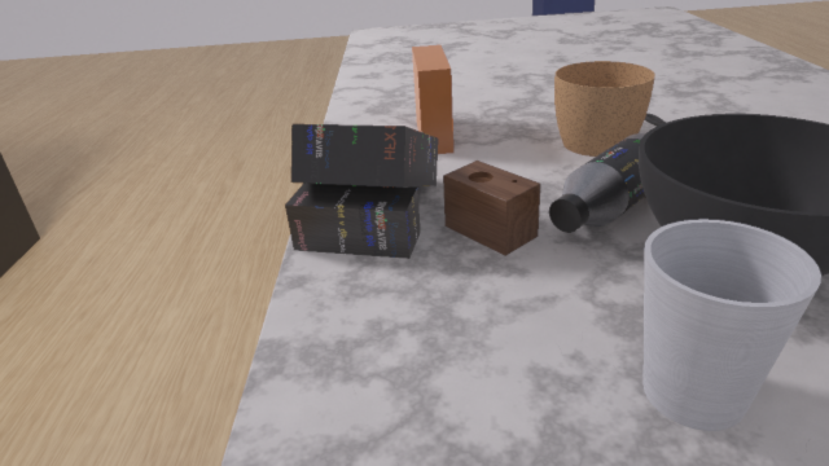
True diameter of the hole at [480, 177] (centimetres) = 2
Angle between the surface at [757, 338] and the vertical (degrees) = 7
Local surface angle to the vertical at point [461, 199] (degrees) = 0
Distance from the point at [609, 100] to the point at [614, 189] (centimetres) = 15
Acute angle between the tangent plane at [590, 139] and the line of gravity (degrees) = 15
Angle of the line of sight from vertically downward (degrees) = 59
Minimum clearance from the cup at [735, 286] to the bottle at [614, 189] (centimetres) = 13
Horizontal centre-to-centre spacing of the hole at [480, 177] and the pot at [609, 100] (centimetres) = 23
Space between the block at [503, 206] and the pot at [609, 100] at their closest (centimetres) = 16
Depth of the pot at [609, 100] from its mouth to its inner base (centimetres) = 8
